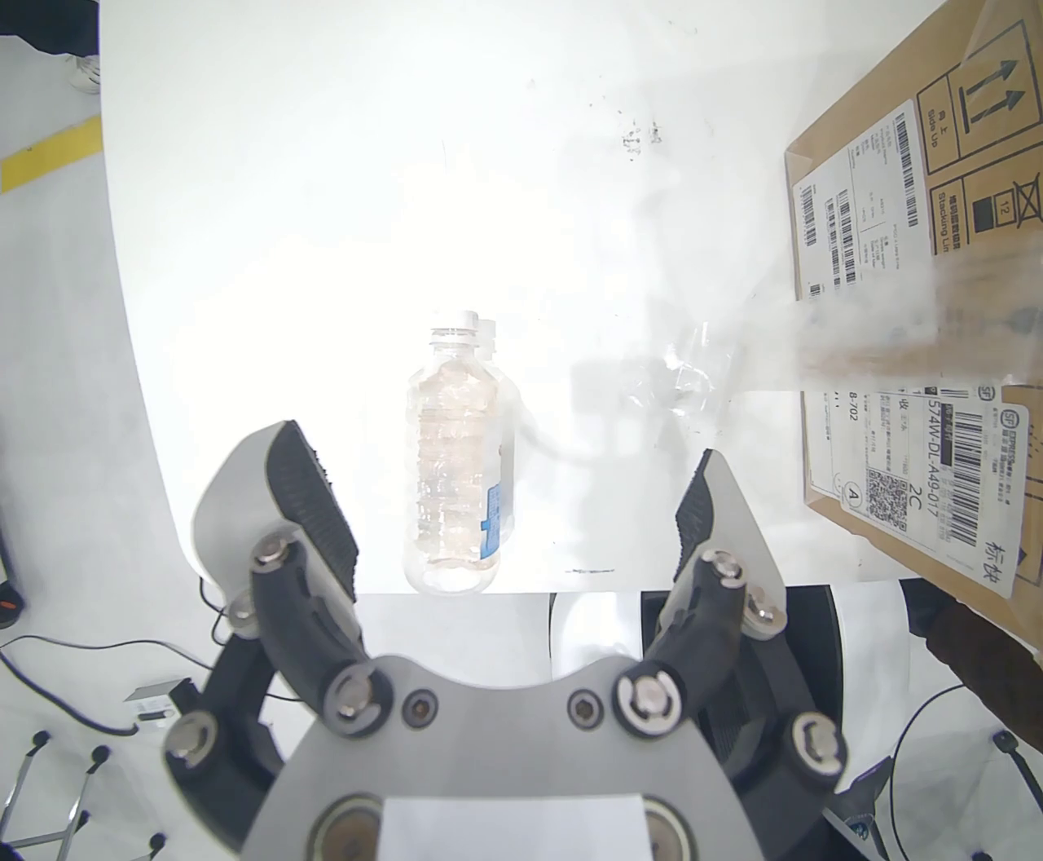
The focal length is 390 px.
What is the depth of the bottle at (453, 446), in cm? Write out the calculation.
Physical size ≈ 17.4 cm
Opposite edges: (451, 593), (455, 313)
Apparent size = sqrt((455 - 451)^2 + (593 - 313)^2) = 280 px
Distance from the camera = focal length * physical size / apparent size = 390 * 17.4 / 280 = 24.2 cm
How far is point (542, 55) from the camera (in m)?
0.24
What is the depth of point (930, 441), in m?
0.16
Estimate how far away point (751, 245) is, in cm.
24.6
